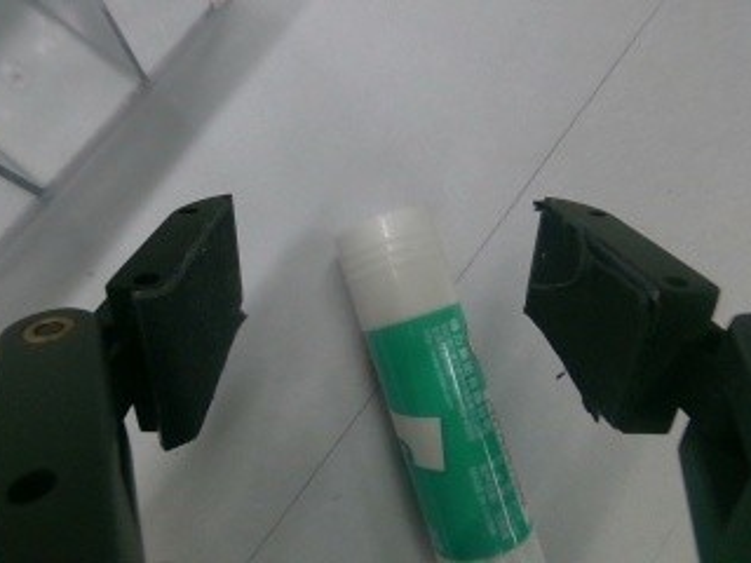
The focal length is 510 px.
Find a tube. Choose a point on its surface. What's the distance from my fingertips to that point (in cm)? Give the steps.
Where the fingertips would meet: at (374, 259), depth ≈ 10.8 cm
Tube: at (397, 277), depth ≈ 11.8 cm
Forward = object depth - fingertip depth = 11.8 - 10.8 = 1.0 cm
Right of the fingertips ≈ 0.6 cm
Down from the fingertips ≈ 0.4 cm
Distance = √(forward² + right² + down²) = √(1.0² + 0.6² + 0.4²) = 1.2 cm
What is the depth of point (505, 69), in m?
0.155
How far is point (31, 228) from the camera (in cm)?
13.3
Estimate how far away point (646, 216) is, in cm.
15.5
